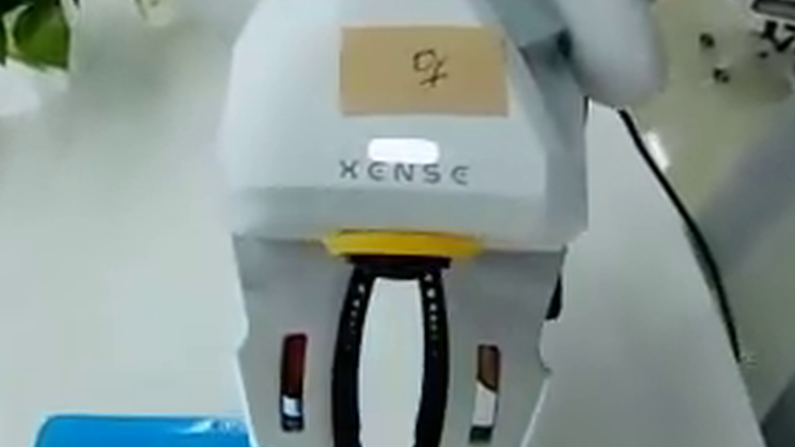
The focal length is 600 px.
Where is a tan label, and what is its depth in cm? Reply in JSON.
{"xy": [397, 72], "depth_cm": 8.7}
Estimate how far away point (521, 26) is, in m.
0.094
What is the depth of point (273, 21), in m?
0.094
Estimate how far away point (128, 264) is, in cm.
39.5
